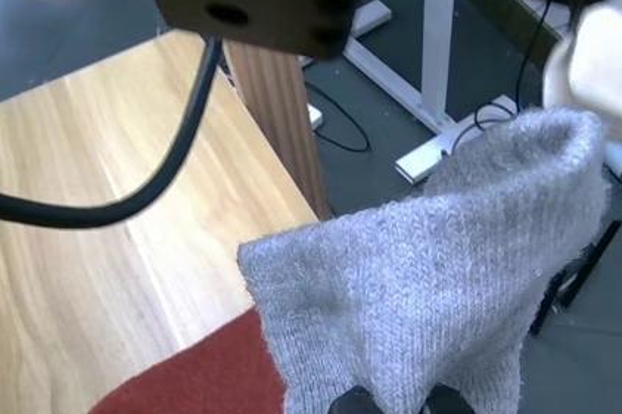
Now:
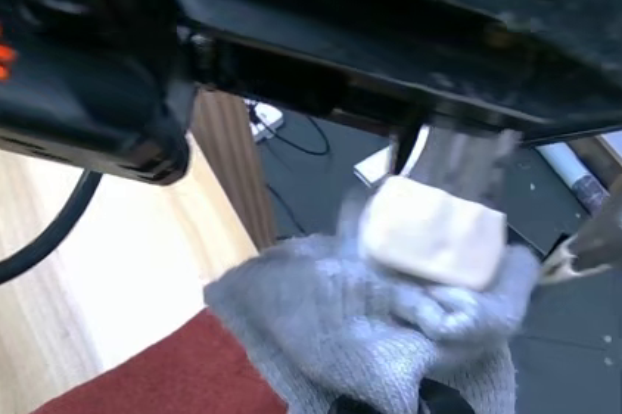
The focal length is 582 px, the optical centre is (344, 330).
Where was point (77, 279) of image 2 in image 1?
[148, 263]
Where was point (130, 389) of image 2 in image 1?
[207, 367]
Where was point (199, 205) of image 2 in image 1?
[265, 188]
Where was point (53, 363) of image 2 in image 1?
[130, 344]
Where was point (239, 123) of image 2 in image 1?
[298, 109]
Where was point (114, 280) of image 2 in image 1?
[184, 263]
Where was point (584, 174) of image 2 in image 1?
out of view
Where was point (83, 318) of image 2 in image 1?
[156, 301]
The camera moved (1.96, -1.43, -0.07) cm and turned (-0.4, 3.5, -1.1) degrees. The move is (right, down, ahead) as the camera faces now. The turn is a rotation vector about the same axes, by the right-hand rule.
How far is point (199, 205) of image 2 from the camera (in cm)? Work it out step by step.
In image 1: (265, 188)
Lens distortion: small
Corrected for the turn = (265, 188) rotated by (0.4, -3.5, 1.1) degrees = (231, 180)
Disparity in x = 231 − 199 = 32 px
Pixels from centre = 231 − 344 = -113 px
Depth = (focal length × move right − pixels from centre × move ahead) / disparity = (582 × 1.96 − (-113) × (-0.07)) / 32 = (1140.72 − 7.91) / 32 = 1132.81 / 32 = 35.4 cm
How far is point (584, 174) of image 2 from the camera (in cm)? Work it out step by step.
In image 1: out of view, so can't triangulate
Depth ≈ 112.3 cm
